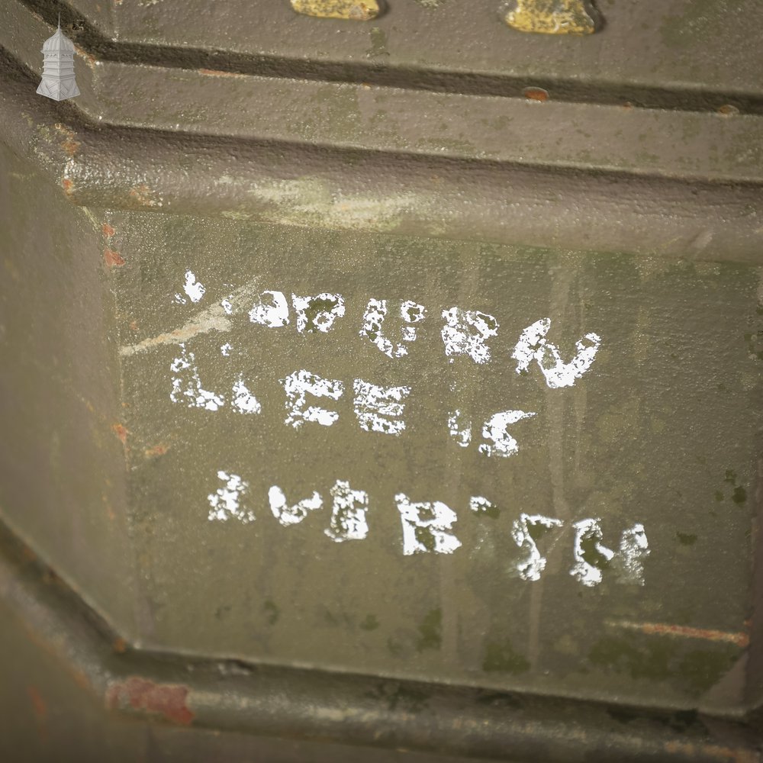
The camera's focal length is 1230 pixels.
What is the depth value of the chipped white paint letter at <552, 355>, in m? The camera is 0.684 metres from the chipped white paint letter at <552, 355>.
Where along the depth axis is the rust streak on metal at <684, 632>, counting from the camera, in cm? Close to 74.7 centimetres.
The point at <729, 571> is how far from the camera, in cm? That's 72.6 centimetres.
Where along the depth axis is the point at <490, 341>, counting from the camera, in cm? Its depth is about 68.5 centimetres.
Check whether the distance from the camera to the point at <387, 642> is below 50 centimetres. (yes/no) No.
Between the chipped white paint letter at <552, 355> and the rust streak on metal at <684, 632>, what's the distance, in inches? Somewhere around 7.8 inches.
